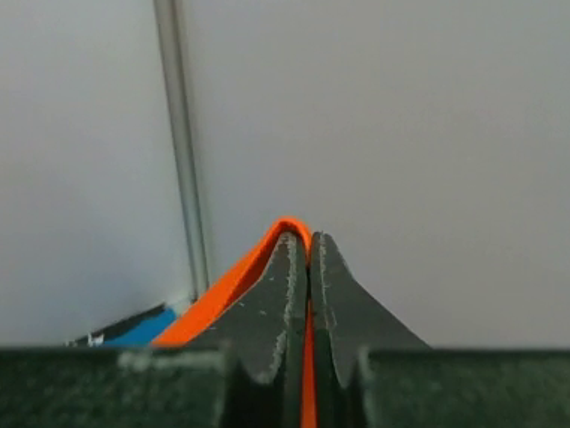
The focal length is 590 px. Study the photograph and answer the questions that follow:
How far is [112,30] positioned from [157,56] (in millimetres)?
68

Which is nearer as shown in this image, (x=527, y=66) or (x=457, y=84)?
(x=527, y=66)

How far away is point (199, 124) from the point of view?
0.776 metres

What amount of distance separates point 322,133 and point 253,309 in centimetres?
47.5

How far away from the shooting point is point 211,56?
683mm

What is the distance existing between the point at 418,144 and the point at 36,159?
0.497 meters

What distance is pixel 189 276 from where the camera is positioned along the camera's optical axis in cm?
98.6

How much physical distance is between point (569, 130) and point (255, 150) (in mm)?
388

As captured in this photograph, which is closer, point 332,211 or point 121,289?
point 332,211

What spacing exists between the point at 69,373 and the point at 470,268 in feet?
1.502

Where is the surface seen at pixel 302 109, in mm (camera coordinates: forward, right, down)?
(572, 18, -103)

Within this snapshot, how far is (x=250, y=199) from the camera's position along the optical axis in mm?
732

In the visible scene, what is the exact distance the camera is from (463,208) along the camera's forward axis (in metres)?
0.447

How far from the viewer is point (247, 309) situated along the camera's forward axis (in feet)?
0.314

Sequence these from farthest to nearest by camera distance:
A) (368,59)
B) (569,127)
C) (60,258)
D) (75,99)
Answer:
(60,258) > (75,99) > (368,59) > (569,127)

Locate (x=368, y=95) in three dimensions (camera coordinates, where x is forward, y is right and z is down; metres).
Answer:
(0.486, 0.071, -0.100)

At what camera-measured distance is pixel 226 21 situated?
0.630 meters

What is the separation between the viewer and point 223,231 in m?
0.832

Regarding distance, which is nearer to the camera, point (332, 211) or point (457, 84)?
point (457, 84)

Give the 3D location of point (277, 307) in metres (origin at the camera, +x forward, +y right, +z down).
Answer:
(0.096, -0.001, 0.015)

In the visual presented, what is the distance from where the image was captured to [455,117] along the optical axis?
16.52 inches

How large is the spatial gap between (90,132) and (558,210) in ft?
1.899

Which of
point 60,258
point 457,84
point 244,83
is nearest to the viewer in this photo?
point 457,84
